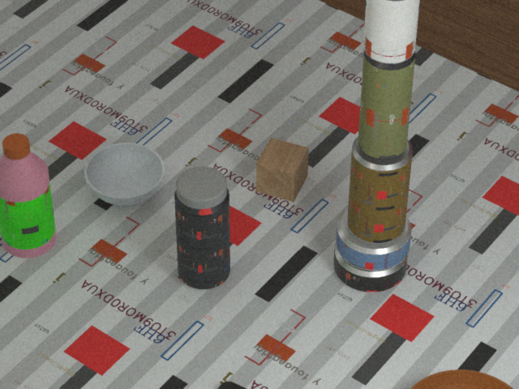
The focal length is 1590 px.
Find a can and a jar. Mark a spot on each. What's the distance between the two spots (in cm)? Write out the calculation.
Can: at (385, 107), depth ~ 165.4 cm
Jar: at (203, 228), depth ~ 175.6 cm
Gap across the image ~ 23.2 cm
Depth gap = 175.6 - 165.4 = 10.2 cm
Distance = sqrt(gap across the image**2 + depth gap**2) = sqrt(23.2**2 + 10.2**2) = 25.3 cm
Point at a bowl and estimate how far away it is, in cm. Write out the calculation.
Location: (124, 173)
Edge pixels: (84, 173), (164, 173)
Span in the image = 164 - 84 = 80 px
Real span ~ 9.6 cm
Depth = focal length * real span / span in the image = 1590 * 9.6 / 80 = 190.8 cm
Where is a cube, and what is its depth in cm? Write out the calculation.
Location: (282, 169)
Edge pixels: (274, 196), (289, 142)
Span in the image = sqrt((289 - 274)**2 + (196 - 142)**2) = 56 px
Real span ~ 6.8 cm
Depth = focal length * real span / span in the image = 1590 * 6.8 / 56 = 193.1 cm
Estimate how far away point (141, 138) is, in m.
2.016
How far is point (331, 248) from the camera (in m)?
1.882
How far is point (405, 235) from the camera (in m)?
1.801
